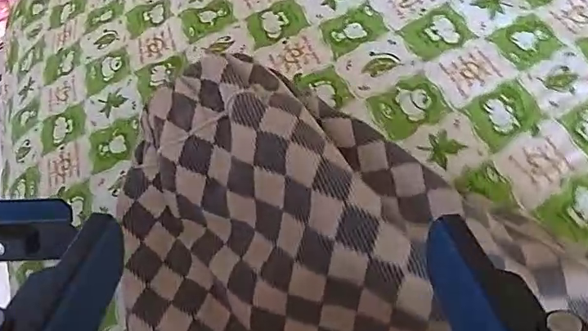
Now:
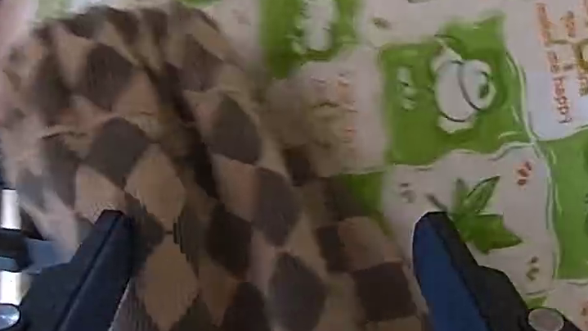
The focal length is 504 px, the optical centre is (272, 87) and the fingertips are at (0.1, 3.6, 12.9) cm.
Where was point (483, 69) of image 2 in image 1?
[422, 92]
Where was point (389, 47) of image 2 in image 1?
[370, 97]
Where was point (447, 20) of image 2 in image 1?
[397, 79]
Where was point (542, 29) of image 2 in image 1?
[443, 70]
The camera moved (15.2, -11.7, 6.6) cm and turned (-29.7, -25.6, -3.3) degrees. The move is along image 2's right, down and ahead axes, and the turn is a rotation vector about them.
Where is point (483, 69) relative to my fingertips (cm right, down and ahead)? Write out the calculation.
Match in image 1: (422, 92)
Lens distortion: large, but it mostly cancels out here
With the camera's turn undone = (422, 92) rotated by (29.7, 25.6, 3.3) degrees = (802, -224)
Disparity in x = 802 − 483 = 319 px
Pixels from centre = 802 − 272 = 530 px
Depth = (focal length × move right − pixels from centre × move ahead) / disparity = (504 × 15.2 − 530 × 6.6) / 319 = (7660.8 − 3498) / 319 = 4162.8 / 319 = 13.0 cm
Right of the camera ≈ 5.8 cm
Down from the camera ≈ -0.5 cm
Offset = (right, down, depth) − fingertips = (5.8, -0.5, 13.0) − (0.1, 3.6, 12.9) = (5.7, -4.1, 0.1) cm
Would closing now pinch that exact spot? no
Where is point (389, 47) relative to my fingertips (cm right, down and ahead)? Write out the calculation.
Match in image 1: (370, 97)
Lens distortion: small
With the camera's turn undone = (370, 97) rotated by (29.7, 25.6, 3.3) degrees = (702, -210)
Disparity in x = 702 − 389 = 313 px
Pixels from centre = 702 − 272 = 430 px
Depth = (focal length × move right − pixels from centre × move ahead) / disparity = (504 × 15.2 − 430 × 6.6) / 313 = (7660.8 − 2838) / 313 = 4822.8 / 313 = 15.4 cm
Right of the camera = (x − centre x) × depth / focal length = (389 − 272) × 15.4 / 504 = 3.6 cm
Down from the camera = (y − centre y) × depth / focal length = (47 − 87) × 15.4 / 504 = -1.2 cm
Offset = (right, down, depth) − fingertips = (3.6, -1.2, 15.4) − (0.1, 3.6, 12.9) = (3.5, -4.8, 2.5) cm
Would closing now pinch that exact spot? no
